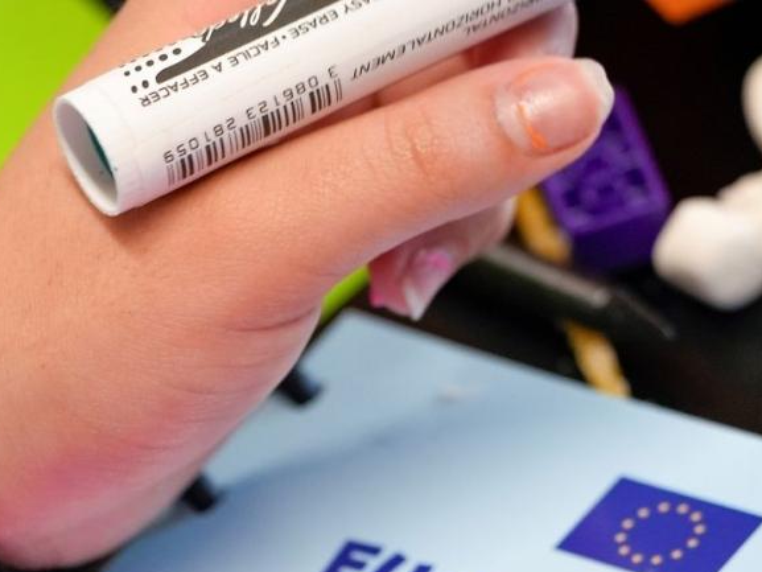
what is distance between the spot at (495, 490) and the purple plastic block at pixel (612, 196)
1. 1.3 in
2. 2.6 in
2. 2.6 in
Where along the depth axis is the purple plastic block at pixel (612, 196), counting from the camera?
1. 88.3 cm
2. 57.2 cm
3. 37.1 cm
3. 37.1 cm
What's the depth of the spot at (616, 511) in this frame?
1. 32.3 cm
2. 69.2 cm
1. 32.3 cm
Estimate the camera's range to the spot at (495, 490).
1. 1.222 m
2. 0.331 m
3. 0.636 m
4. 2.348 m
2. 0.331 m
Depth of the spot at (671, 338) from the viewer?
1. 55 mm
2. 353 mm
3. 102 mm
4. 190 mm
2. 353 mm
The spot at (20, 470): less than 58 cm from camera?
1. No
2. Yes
2. Yes
